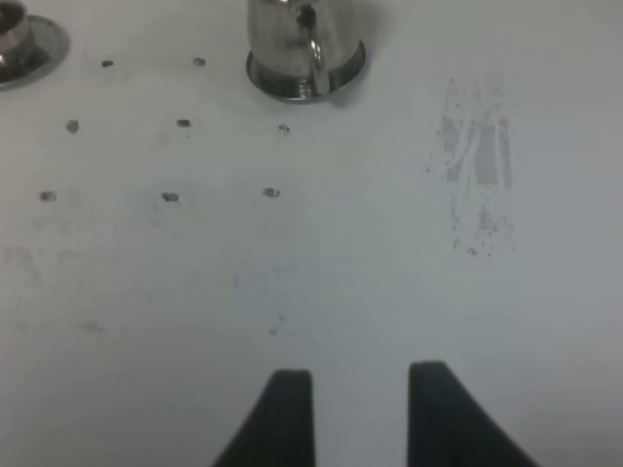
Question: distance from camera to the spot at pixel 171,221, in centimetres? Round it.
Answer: 49 cm

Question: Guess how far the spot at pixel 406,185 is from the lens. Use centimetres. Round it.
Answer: 48 cm

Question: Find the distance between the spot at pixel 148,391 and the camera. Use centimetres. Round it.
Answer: 41 cm

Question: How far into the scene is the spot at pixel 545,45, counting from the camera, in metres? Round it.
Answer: 0.55 m

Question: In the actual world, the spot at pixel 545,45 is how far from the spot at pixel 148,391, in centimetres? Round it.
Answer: 38 cm

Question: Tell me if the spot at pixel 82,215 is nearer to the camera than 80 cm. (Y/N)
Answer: Y

